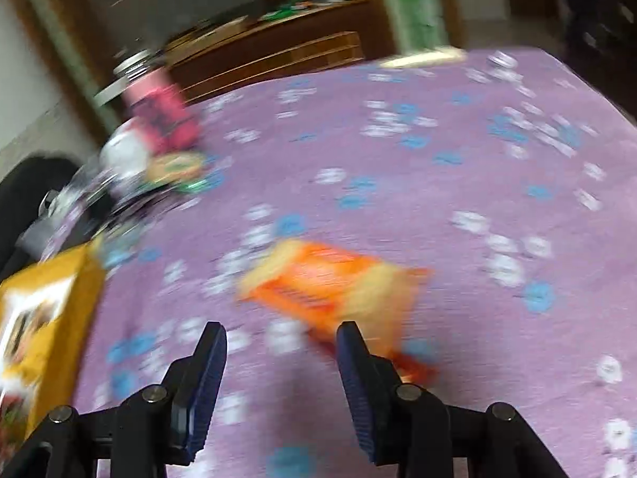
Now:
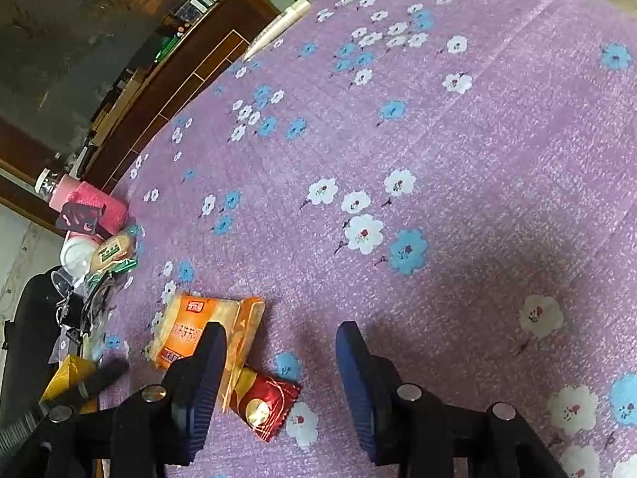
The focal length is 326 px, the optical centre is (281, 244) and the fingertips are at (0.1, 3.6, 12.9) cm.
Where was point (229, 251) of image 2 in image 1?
[358, 228]
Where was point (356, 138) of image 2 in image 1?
[506, 196]
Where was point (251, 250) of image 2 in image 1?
[388, 238]
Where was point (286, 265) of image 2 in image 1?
[427, 266]
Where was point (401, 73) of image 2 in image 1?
[549, 168]
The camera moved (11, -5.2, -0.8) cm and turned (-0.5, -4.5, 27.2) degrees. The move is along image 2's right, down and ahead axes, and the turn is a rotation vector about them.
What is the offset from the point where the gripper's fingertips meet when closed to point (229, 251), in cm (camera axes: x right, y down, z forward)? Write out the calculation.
In image 1: (358, 228)
Lens distortion: small
Corrected for the turn = (358, 228) rotated by (0.5, 4.5, -27.2) degrees = (368, 185)
Parallax in x = 368 − 229 = 139 px
Pixels from centre = 368 − 281 = 87 px
Depth = (focal length × move right − pixels from centre × move ahead) ÷ parallax = (326 × 11 − 87 × (-0.8)) ÷ 139 = (3586 − (-69.6)) ÷ 139 = 3655.6 ÷ 139 = 26.3 cm
Right of the camera = (x − centre x) × depth ÷ focal length = (229 − 281) × 26.3 ÷ 326 = -4.2 cm
Down from the camera = (y − centre y) × depth ÷ focal length = (251 − 244) × 26.3 ÷ 326 = 0.6 cm
Offset = (right, down, depth) − fingertips = (-4.2, 0.6, 26.3) − (0.1, 3.6, 12.9) = (-4.3, -3.0, 13.4) cm
Between the fingers? no
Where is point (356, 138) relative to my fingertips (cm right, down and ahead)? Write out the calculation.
In image 1: (506, 196)
Lens distortion: too large to triangulate
Estimated depth ≈ 21.3 cm
Right of the camera ≈ 5.2 cm
Down from the camera ≈ -7.4 cm
Offset = (right, down, depth) − fingertips = (5.2, -7.4, 21.3) − (0.1, 3.6, 12.9) = (5.1, -11.0, 8.4) cm
Between the fingers? no
